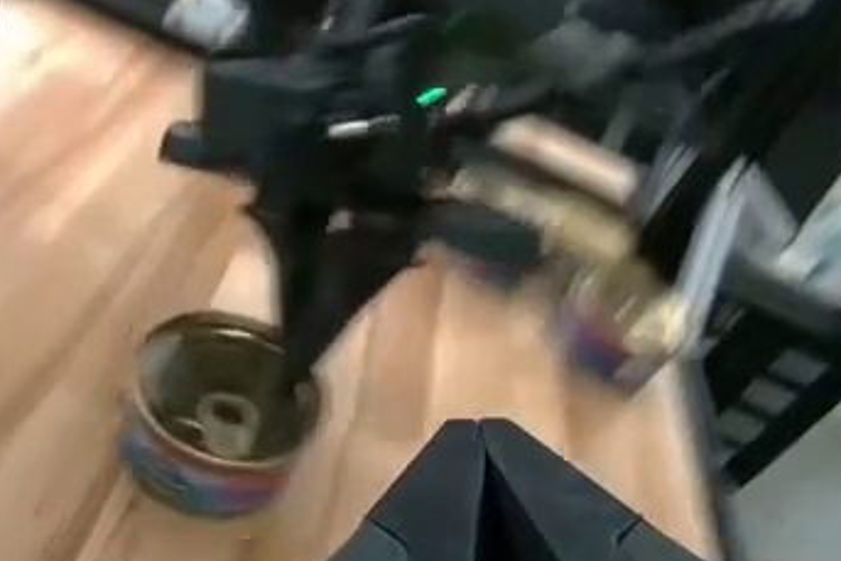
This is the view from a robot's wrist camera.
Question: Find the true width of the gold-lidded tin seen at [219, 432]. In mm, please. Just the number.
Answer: 76

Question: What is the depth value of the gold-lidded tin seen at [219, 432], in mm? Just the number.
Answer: 338

